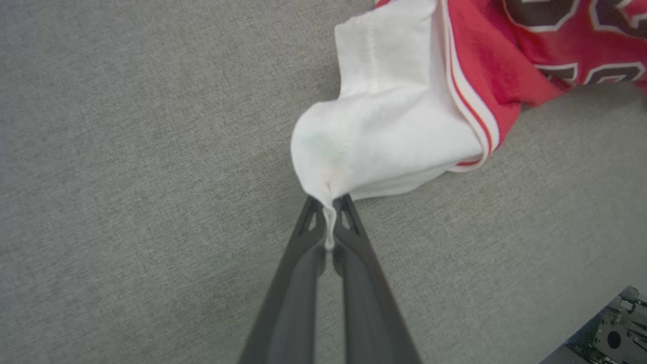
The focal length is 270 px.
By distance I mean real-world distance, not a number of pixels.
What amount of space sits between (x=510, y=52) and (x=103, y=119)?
0.712 ft

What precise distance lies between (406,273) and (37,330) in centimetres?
18.8

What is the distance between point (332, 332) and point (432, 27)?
0.511 feet

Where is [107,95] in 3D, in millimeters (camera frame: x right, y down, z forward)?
(-116, -47, 139)

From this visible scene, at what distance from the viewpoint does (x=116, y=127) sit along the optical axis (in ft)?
0.450

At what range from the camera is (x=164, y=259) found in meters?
0.132

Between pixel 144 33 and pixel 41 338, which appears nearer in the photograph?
pixel 41 338

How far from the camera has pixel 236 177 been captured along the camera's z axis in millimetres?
141

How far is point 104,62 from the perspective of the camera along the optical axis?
142 mm

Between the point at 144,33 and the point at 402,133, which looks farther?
the point at 144,33

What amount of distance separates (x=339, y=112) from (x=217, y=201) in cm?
8.1

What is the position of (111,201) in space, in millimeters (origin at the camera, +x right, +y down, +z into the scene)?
(-107, 10, 132)

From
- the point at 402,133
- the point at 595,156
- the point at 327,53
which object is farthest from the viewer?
the point at 595,156

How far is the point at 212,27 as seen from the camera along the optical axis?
0.152 metres

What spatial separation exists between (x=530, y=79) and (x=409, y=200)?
0.309 ft

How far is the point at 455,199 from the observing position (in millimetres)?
157

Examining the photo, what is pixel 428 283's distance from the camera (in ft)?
0.499

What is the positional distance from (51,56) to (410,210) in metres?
0.220

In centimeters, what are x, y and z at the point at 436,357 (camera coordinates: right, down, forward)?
(6.4, 9.9, 15.2)

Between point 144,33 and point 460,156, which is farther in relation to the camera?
point 144,33

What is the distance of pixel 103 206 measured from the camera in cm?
13.1

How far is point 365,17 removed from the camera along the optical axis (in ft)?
0.374

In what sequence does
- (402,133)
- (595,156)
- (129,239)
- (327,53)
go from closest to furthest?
(402,133)
(129,239)
(327,53)
(595,156)
